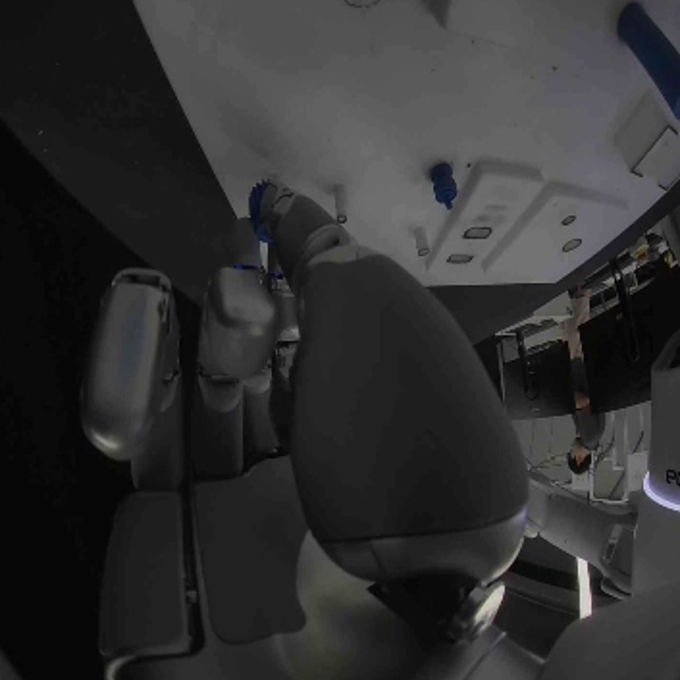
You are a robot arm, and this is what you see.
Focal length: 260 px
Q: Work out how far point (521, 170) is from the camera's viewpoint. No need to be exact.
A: Roughly 13 centimeters from the viewpoint.
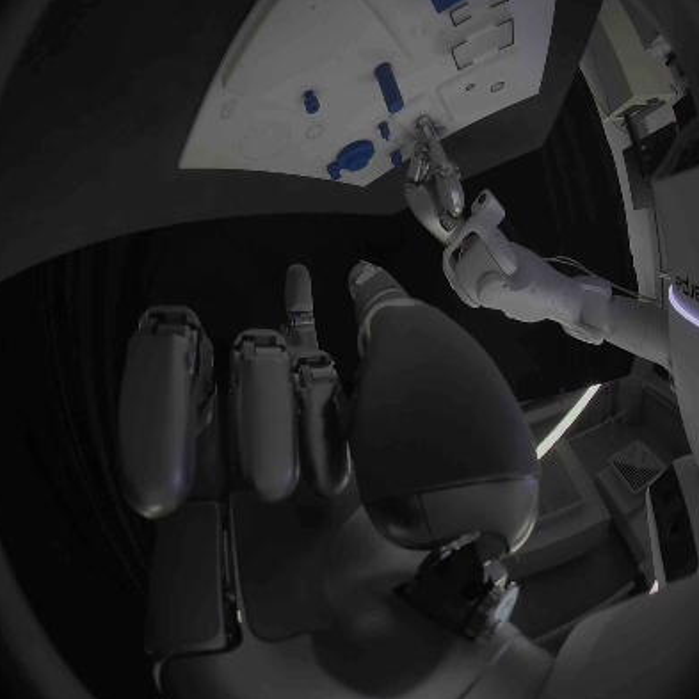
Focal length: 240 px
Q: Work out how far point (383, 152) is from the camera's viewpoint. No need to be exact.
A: Roughly 34 centimeters from the viewpoint.
